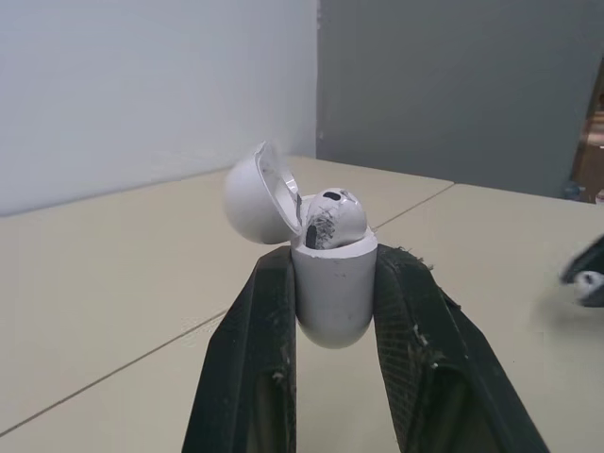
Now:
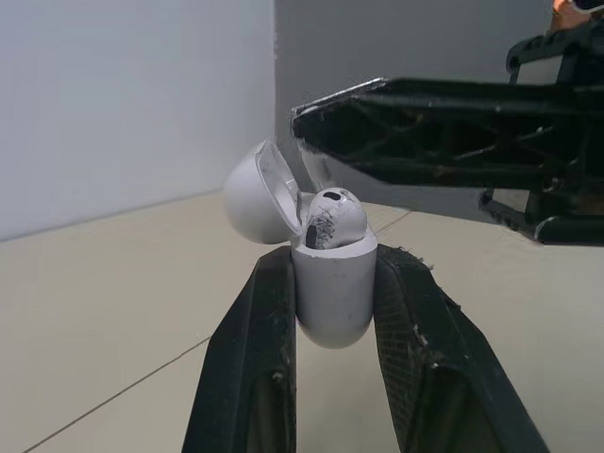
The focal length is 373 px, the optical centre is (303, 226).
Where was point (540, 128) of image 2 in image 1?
moved
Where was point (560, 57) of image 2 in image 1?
moved
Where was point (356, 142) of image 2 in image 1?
moved
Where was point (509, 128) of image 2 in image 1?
moved
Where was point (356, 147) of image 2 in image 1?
moved
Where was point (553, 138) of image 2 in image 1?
moved
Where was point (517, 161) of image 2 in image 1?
moved
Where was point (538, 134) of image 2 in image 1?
moved
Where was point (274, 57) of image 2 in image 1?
[314, 27]
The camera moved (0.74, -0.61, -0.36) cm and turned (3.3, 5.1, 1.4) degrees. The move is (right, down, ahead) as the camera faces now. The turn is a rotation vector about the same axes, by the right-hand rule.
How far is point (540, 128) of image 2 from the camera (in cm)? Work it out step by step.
In image 1: it moved, so can't triangulate
Depth: about 8.8 cm
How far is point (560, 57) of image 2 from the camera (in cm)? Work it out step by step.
In image 1: it moved, so can't triangulate
Depth: about 9.2 cm
